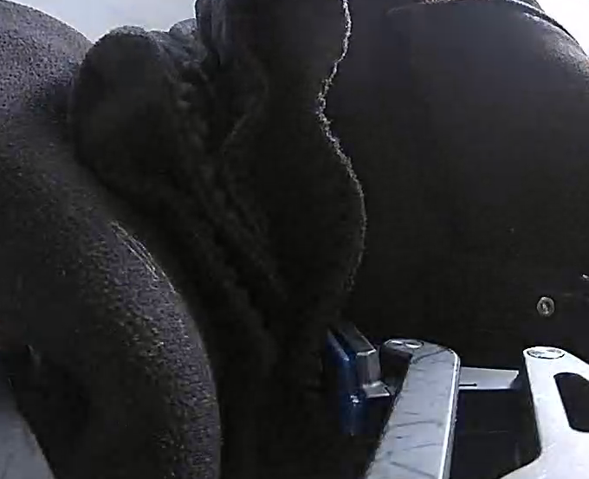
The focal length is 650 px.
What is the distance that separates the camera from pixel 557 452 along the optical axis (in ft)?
0.252

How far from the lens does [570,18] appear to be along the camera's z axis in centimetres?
138.7

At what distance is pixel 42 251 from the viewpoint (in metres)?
0.089

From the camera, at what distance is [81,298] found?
0.090 m

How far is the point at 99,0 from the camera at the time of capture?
63.85 inches

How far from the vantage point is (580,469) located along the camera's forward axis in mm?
72
